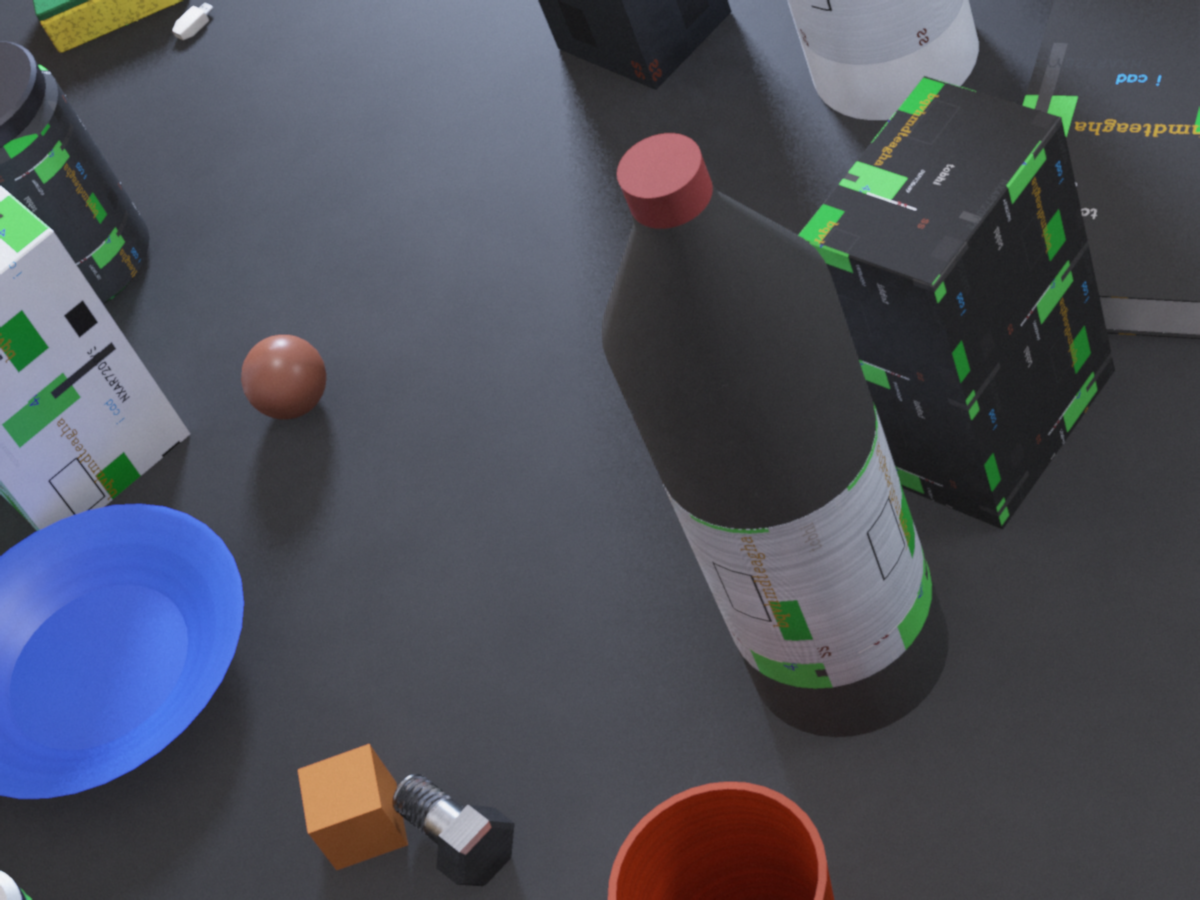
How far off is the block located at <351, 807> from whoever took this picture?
The block located at <351, 807> sits 108.2 cm from the camera.
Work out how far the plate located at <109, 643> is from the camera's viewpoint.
The plate located at <109, 643> lies at roughly 121.9 cm from the camera.
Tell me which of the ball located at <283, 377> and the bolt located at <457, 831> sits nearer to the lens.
From the camera's viewpoint, the closer of the ball located at <283, 377> and the bolt located at <457, 831> is the bolt.
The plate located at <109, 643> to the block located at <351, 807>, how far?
A straight line from the plate located at <109, 643> to the block located at <351, 807> would be 19.9 cm long.
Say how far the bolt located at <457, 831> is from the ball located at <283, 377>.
The vector from the bolt located at <457, 831> to the ball located at <283, 377> has a length of 28.9 cm.
